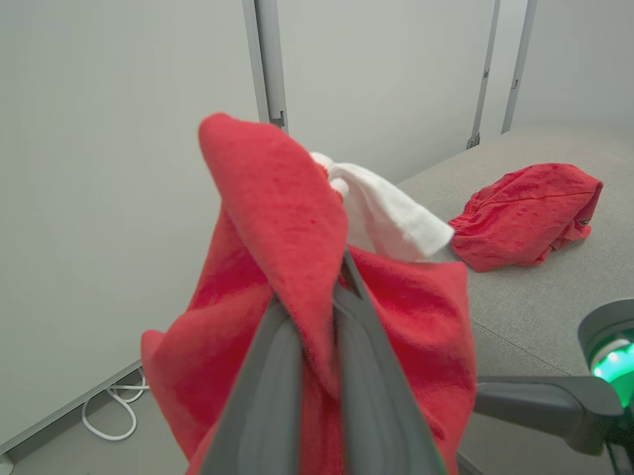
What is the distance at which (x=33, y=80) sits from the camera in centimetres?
43.1

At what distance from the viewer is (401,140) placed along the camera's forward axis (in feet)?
3.590

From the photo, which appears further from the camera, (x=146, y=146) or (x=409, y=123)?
(x=409, y=123)

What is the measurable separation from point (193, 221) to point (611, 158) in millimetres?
969

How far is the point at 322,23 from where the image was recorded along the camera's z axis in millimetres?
708

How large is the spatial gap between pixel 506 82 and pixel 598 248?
1166mm

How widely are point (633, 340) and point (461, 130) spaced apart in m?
1.437

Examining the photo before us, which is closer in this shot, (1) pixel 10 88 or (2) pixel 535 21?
(1) pixel 10 88

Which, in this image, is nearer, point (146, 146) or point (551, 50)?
point (146, 146)

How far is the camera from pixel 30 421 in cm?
58.6

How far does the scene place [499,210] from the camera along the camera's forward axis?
1.377 feet

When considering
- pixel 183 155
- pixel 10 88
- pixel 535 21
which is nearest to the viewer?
pixel 10 88

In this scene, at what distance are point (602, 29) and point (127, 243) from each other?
1561 millimetres

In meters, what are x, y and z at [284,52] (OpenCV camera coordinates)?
(-0.069, -0.396, 0.673)

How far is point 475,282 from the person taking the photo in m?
0.419

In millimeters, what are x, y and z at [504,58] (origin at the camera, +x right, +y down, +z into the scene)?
(774, -742, 1259)

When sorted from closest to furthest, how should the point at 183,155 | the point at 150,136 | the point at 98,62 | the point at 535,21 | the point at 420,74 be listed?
1. the point at 98,62
2. the point at 150,136
3. the point at 183,155
4. the point at 420,74
5. the point at 535,21

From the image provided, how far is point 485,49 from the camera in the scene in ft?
4.137

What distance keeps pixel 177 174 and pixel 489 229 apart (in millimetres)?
543

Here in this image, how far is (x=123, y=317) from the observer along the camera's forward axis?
25.37 inches

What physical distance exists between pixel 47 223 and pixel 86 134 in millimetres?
152

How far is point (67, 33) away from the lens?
43.5 centimetres

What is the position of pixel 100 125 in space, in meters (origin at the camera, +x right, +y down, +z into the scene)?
(-0.342, -0.178, 0.505)
